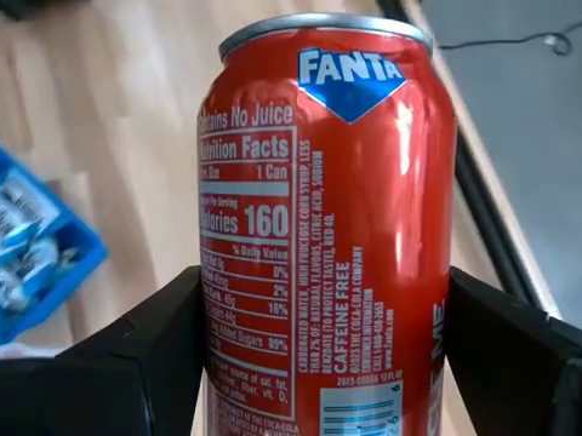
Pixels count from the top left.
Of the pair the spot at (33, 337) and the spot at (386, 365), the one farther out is the spot at (33, 337).
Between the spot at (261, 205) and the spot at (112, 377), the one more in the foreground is the spot at (112, 377).
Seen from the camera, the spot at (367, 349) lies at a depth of 3 inches.
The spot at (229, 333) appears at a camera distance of 3 inches.
